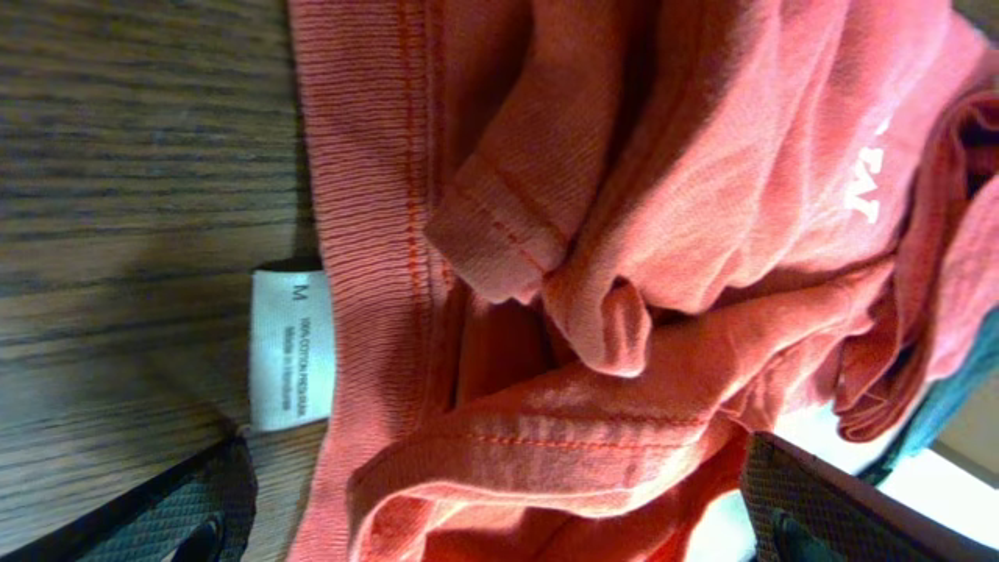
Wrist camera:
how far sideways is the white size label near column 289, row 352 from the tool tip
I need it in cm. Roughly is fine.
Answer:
4 cm left
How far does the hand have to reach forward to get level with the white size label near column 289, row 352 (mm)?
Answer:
6 mm
